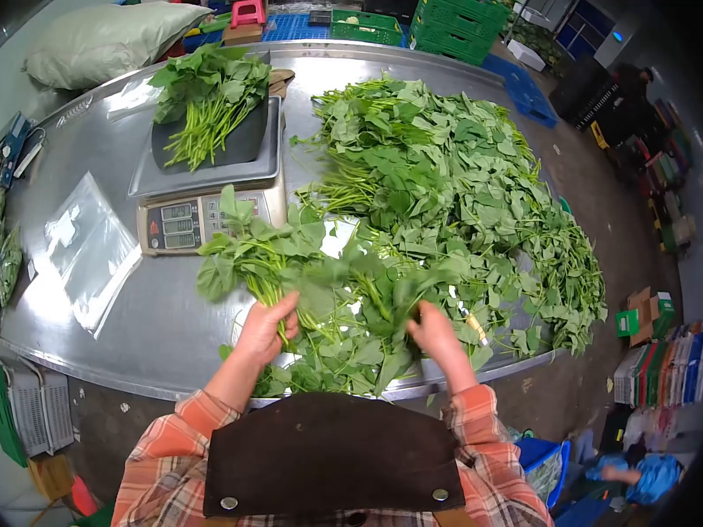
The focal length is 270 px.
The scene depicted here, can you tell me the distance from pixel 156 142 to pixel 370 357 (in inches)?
24.12

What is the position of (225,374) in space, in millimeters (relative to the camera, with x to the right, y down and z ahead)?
(-162, 146, 304)

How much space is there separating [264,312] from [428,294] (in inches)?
12.94

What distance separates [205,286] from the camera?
0.422m

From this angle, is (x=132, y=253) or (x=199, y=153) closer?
(x=199, y=153)

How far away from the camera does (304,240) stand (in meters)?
0.523

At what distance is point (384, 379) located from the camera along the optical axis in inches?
17.91

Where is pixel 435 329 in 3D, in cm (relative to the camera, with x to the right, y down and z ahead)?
(13.7, 10.5, 41.2)

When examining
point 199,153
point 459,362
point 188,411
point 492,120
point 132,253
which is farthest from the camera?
point 492,120

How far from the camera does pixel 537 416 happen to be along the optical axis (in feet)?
3.883

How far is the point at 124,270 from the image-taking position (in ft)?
1.478

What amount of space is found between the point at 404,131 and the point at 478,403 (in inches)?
19.07

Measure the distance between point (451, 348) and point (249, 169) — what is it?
470 millimetres

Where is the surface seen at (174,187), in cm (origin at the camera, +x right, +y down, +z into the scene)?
(-34.7, -15.3, 43.6)

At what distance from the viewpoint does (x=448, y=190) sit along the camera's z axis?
51.5 cm

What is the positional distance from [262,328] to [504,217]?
509 millimetres

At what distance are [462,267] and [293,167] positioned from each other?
0.434 meters

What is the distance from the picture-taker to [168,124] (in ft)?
1.432

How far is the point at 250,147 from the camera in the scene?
464 millimetres

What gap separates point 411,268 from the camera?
0.557 meters

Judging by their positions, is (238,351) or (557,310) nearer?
(238,351)

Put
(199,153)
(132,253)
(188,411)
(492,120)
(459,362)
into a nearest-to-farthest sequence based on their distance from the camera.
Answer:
(188,411), (459,362), (199,153), (132,253), (492,120)

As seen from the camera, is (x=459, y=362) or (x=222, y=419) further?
(x=459, y=362)
